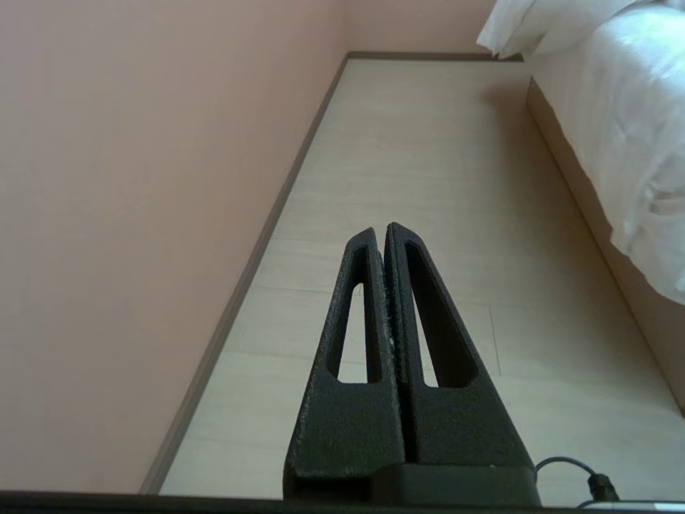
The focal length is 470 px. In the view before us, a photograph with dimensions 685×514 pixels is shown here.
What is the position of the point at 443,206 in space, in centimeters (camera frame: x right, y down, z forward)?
(30.1, -15.0, 138.3)

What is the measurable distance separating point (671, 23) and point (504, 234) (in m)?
0.613

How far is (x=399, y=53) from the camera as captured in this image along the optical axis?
2.700m

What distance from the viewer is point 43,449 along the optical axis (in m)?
0.479

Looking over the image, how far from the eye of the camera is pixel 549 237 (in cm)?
124.9

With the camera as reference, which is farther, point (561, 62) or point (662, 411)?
point (561, 62)

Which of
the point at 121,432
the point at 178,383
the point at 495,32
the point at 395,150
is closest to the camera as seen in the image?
the point at 121,432

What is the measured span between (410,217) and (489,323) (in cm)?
44.9

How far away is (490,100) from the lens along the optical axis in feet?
6.910

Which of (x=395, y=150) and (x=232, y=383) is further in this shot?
(x=395, y=150)

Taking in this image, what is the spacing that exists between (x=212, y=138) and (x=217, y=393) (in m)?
0.478

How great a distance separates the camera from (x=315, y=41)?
69.47 inches

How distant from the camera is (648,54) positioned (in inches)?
27.43

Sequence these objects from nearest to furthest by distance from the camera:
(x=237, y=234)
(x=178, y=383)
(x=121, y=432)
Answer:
(x=121, y=432), (x=178, y=383), (x=237, y=234)

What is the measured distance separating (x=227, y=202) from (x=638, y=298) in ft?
2.905

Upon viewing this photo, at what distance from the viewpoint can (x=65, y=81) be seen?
19.11 inches

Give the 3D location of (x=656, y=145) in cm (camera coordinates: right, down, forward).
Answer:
(41.2, -14.6, 60.5)

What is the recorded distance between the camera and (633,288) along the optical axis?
0.996 meters

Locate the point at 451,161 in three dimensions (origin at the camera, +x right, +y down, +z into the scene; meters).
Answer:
(0.380, -0.332, 1.623)

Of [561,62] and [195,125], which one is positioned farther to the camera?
[561,62]

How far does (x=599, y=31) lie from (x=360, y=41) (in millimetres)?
2017

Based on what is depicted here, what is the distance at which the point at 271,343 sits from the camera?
0.952 meters

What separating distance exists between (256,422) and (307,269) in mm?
430
